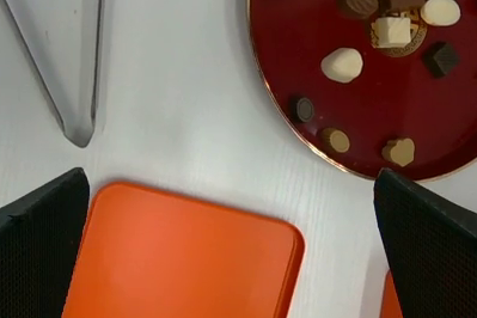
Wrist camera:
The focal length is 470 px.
Prompt: find the forward offset of the dark red round plate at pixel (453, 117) from the fingertips along the gripper's axis
Give it in millimetres. No need to be exact. Digits only.
Response: 215

Prompt: Do we move right or left to line up with the dark red round plate?
Response: right

